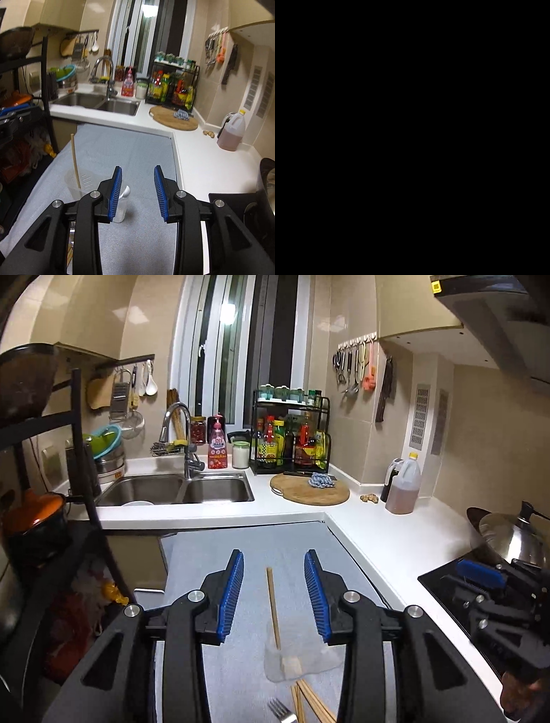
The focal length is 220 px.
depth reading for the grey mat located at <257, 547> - 0.622 m
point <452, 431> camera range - 0.689 m
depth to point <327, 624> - 0.068 m
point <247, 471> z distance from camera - 1.109 m
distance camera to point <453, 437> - 0.689 m
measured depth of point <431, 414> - 0.676 m
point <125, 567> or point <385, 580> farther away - Point <125, 567>
